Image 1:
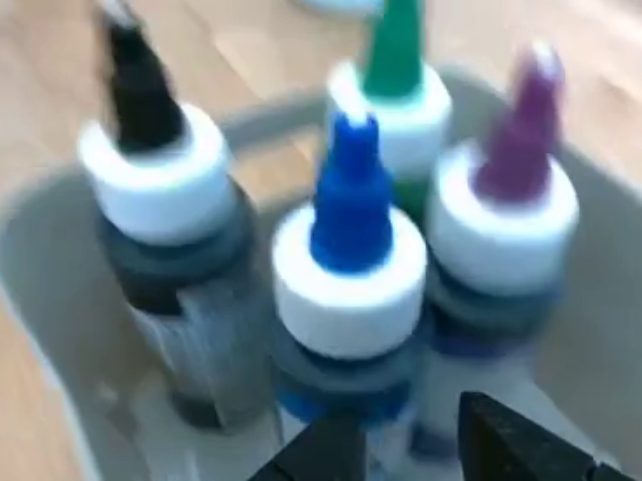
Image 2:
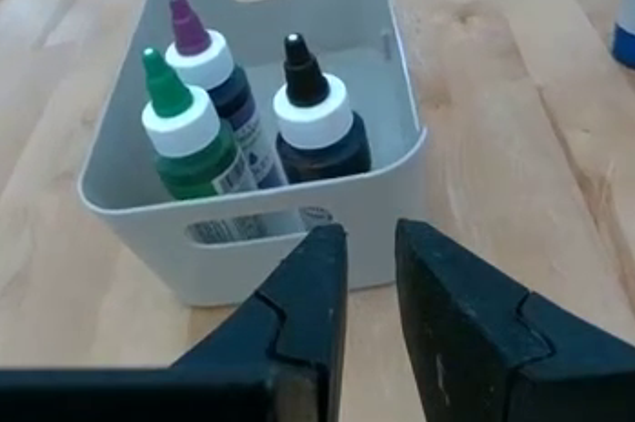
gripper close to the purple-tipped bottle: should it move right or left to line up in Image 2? left
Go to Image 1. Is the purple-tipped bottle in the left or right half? right
